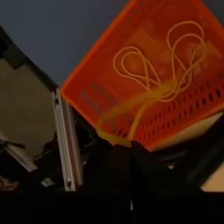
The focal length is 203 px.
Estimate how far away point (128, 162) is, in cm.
7.9
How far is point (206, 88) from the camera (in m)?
0.201
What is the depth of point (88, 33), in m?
0.231
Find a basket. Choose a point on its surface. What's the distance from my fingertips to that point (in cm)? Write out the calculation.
Where the fingertips would meet: at (129, 147), depth: about 10.9 cm
Basket: at (220, 56), depth: about 19.8 cm
Ahead = object depth - fingertip depth = 19.8 - 10.9 = 8.9 cm
Right of the fingertips: about 9.9 cm
Down from the fingertips: about -7.4 cm
Straight-line distance = sqrt(ahead^2 + right^2 + down^2) = sqrt(8.9^2 + 9.9^2 + (-7.4)^2) = 15.2 cm
